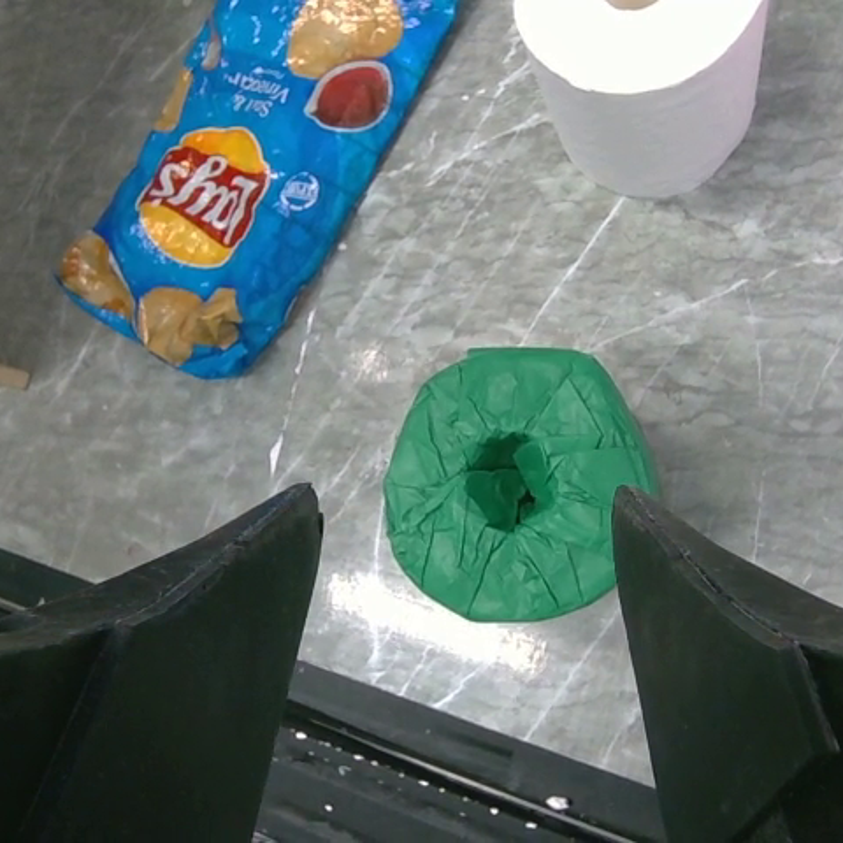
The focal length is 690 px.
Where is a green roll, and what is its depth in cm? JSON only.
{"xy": [518, 443], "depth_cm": 28.1}
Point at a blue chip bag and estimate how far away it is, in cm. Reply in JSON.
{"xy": [292, 97], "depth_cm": 44.4}
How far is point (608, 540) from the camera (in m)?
0.257
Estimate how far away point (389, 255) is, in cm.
43.2
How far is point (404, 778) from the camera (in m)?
0.382
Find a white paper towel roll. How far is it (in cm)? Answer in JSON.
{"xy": [647, 88], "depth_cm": 29.2}
